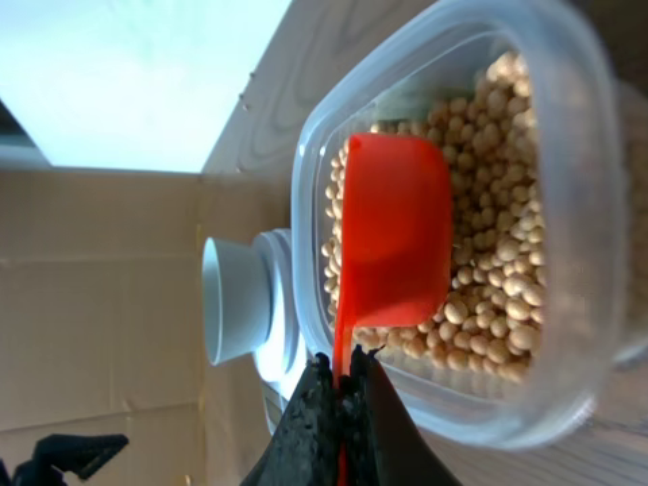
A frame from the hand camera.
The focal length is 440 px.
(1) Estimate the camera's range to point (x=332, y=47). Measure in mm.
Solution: 357 mm
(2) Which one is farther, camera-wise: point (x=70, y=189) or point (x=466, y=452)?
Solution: point (x=70, y=189)
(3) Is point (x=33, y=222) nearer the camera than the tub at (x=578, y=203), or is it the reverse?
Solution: the tub at (x=578, y=203)
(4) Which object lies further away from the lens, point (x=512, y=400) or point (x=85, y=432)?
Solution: point (x=85, y=432)
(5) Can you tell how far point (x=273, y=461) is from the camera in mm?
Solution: 62 mm
